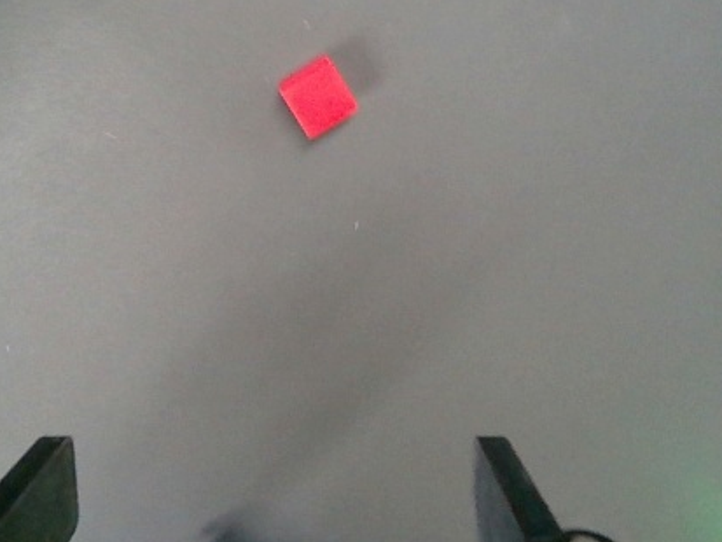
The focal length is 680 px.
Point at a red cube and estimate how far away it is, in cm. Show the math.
Pixel: (319, 97)
Opposite edges: (301, 69), (335, 124)
Size in the image = √((335 − 301)² + (124 − 69)²) = 65 px
True size ≈ 4.2 cm
Distance from the camera = focal length × true size ÷ size in the image = 680 × 4.2 ÷ 65 = 43.9 cm
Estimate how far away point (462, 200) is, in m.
0.473
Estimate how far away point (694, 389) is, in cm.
52.9
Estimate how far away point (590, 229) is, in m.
0.483
